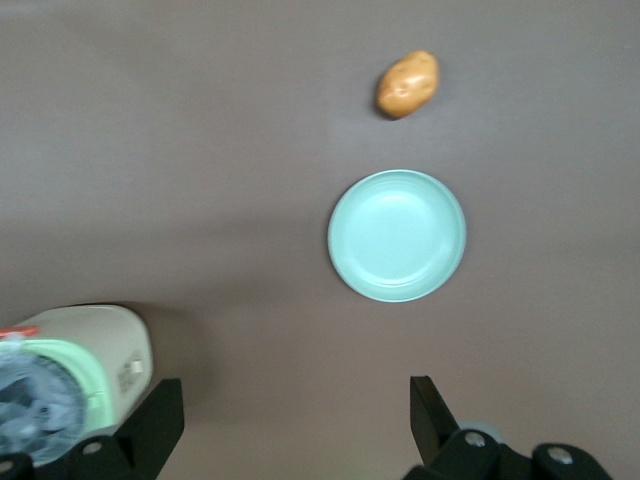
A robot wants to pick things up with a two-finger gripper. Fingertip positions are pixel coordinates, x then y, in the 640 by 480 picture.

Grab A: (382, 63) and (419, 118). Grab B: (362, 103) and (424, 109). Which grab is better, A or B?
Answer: A

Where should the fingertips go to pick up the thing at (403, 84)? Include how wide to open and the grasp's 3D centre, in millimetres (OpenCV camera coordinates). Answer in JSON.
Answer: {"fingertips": [[389, 60], [424, 113]], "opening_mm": 86, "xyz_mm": [113, -212, 529]}

